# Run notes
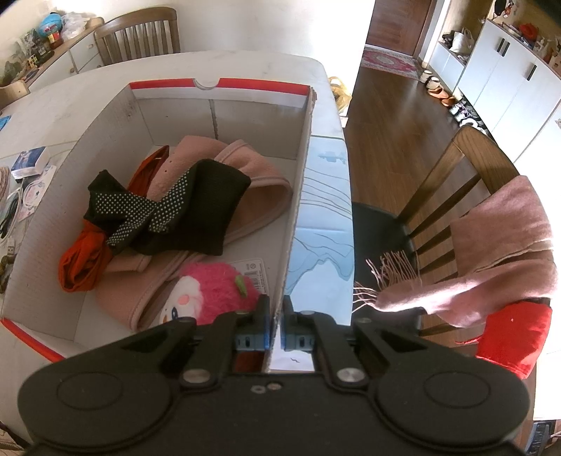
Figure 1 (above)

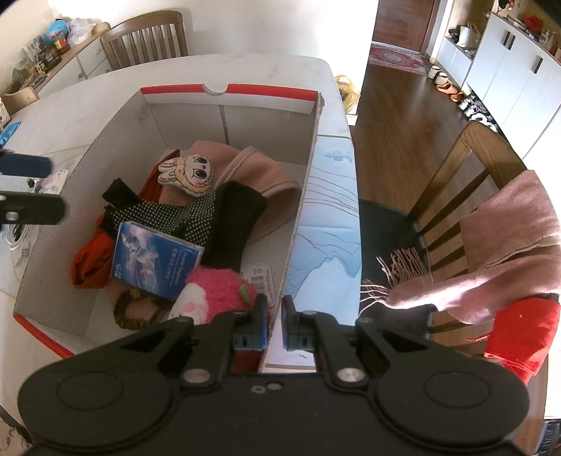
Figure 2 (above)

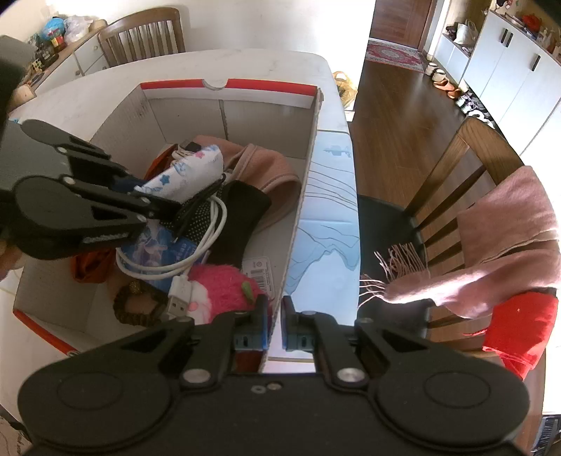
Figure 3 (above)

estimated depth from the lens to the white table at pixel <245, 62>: 43.7 cm
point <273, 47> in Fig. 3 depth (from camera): 101.3 cm
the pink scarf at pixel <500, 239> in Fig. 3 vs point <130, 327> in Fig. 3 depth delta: 10.7 cm
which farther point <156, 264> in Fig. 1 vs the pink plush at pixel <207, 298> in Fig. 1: point <156, 264> in Fig. 1
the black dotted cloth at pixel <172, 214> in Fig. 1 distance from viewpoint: 19.8 cm
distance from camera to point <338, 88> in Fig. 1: 118.4 cm
